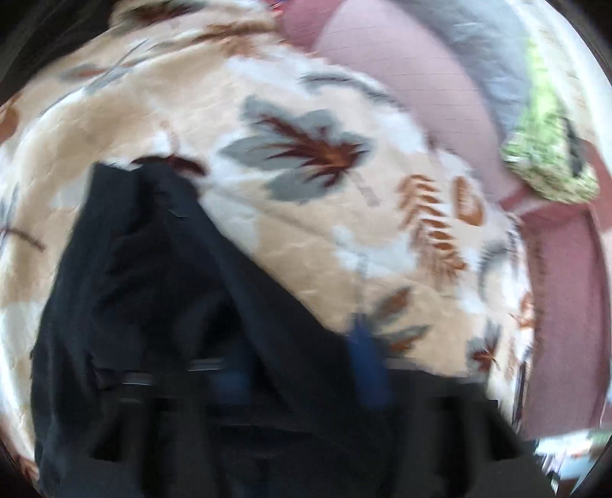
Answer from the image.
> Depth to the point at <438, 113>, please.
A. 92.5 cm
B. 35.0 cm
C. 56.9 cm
B
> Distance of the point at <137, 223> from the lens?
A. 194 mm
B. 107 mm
B
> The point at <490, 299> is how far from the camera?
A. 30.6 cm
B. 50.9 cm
A
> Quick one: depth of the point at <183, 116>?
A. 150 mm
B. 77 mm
A
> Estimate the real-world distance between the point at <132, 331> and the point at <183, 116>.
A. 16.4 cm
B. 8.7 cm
A
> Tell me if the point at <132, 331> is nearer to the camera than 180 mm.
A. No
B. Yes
B
